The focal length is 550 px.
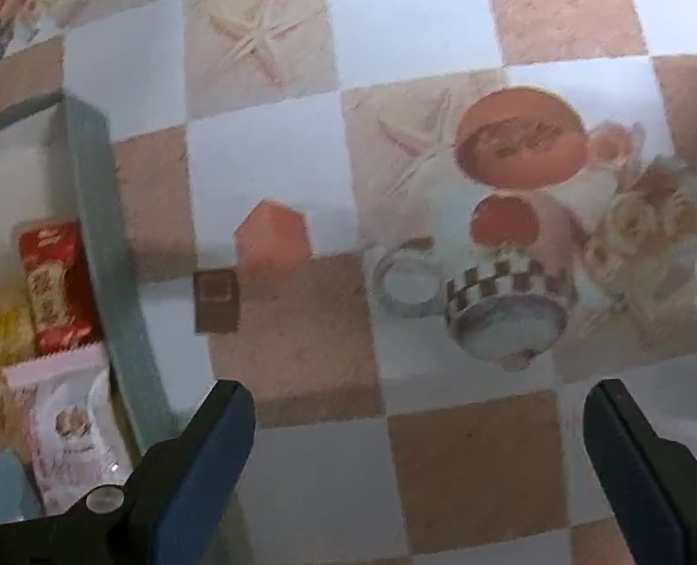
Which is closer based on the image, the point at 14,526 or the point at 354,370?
the point at 14,526

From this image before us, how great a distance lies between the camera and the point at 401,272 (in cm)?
20.3

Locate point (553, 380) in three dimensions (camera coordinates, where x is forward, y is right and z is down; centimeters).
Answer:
(19.5, 7.7, 3.8)

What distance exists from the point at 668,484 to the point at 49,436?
0.201 m

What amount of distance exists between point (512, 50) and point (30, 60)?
0.230 m

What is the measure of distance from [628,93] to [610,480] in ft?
0.544

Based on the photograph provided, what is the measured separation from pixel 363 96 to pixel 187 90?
7.6 cm

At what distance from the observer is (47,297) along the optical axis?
0.190 meters

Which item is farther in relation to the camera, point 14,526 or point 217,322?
point 217,322

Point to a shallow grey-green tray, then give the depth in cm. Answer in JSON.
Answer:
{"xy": [104, 247], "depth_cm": 19.4}

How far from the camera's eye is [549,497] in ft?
0.639

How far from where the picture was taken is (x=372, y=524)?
0.204 m

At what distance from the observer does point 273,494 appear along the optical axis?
8.24 inches

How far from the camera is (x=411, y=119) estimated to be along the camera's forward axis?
7.97 inches

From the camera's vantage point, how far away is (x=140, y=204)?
21.7 cm

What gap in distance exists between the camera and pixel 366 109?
0.205 metres

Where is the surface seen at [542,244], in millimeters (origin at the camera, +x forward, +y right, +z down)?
(196, 72, -14)
